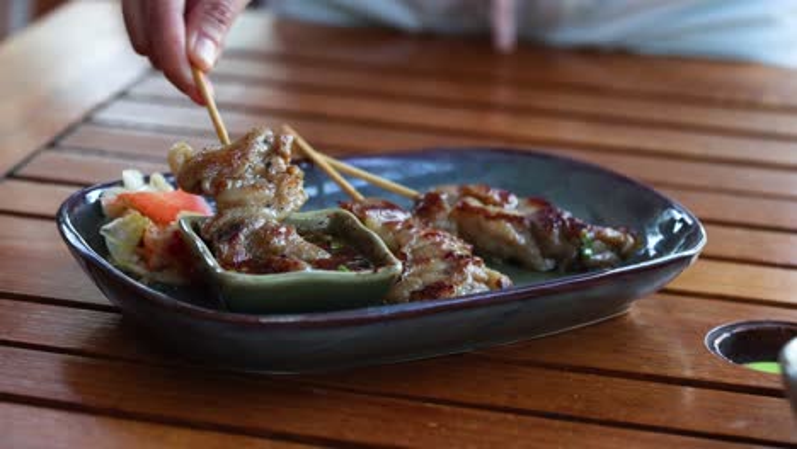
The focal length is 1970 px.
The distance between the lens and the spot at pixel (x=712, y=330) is 91.2 centimetres.
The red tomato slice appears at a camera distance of 93.8 centimetres.
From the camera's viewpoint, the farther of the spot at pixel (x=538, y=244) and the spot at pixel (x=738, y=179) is the spot at pixel (x=738, y=179).
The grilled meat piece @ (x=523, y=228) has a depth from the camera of 95.5 centimetres.
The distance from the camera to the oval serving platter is 83.1 centimetres.
